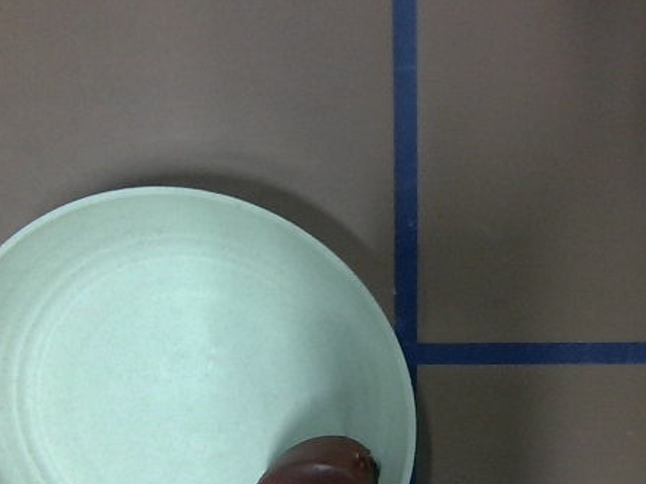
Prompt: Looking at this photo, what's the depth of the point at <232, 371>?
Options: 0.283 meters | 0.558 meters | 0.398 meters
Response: 0.283 meters

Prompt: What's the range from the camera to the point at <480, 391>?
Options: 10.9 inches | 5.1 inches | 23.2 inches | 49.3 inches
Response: 10.9 inches

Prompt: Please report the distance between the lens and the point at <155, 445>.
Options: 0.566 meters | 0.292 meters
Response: 0.292 meters

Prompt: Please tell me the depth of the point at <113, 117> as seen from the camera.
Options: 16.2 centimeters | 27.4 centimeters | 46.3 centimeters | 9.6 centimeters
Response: 27.4 centimeters

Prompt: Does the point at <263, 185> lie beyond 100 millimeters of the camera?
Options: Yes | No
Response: Yes

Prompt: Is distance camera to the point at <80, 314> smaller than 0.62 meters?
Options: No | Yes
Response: Yes

